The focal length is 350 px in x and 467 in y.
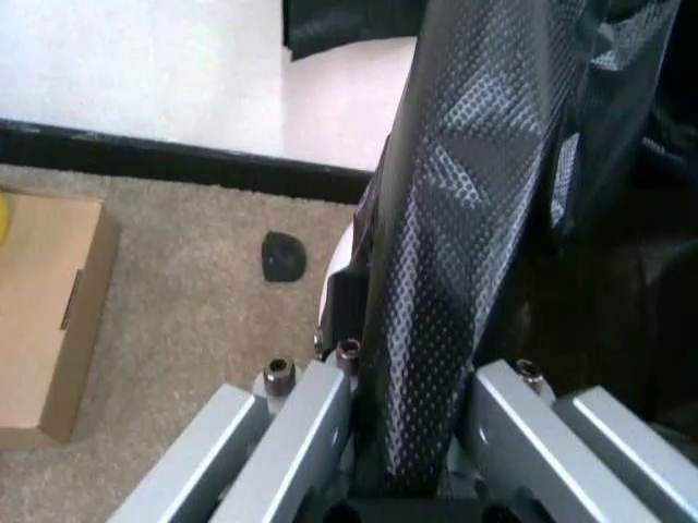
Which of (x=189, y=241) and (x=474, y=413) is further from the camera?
(x=189, y=241)

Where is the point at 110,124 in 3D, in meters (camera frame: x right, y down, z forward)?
(-0.285, -0.126, 0.423)

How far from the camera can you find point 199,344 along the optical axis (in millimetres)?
408

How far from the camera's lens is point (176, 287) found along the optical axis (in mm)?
429

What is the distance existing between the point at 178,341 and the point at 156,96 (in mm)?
211

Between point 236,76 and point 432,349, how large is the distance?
0.39 metres

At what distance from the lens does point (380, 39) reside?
35.6 centimetres

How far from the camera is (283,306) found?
17.87 inches

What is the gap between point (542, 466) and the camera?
61 mm

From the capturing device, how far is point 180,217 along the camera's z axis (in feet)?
1.53

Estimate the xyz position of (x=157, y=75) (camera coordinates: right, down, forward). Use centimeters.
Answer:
(-20.5, -15.3, 38.0)

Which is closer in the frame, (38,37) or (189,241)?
(38,37)

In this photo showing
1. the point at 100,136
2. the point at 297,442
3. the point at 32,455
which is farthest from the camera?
the point at 100,136

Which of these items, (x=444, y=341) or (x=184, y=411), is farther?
(x=184, y=411)

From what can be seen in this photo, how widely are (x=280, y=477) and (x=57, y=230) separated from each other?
0.42 m

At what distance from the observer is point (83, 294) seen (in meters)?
0.35

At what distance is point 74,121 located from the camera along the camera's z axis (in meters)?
0.42

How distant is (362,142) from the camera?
475mm

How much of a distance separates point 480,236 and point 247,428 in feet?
0.19

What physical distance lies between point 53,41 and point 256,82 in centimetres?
19.5

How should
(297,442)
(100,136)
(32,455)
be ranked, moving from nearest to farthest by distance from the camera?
(297,442)
(32,455)
(100,136)

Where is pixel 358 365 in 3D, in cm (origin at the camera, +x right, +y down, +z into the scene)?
(0.3, 2.0, 9.4)

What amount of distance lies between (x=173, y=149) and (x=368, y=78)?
25.6 cm
